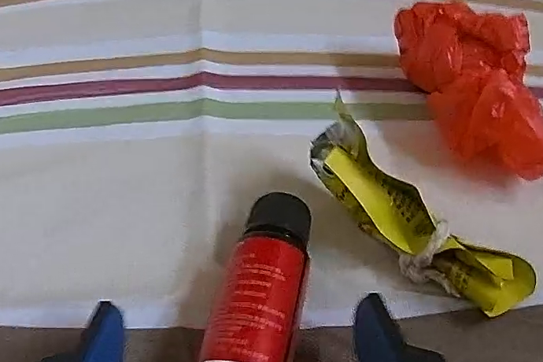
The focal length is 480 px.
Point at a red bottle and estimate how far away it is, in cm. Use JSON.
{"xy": [246, 349], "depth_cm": 10.8}
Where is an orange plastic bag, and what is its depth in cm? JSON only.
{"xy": [465, 57], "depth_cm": 17.2}
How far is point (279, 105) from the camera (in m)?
0.20
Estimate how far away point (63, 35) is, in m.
0.24
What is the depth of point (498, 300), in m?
0.13
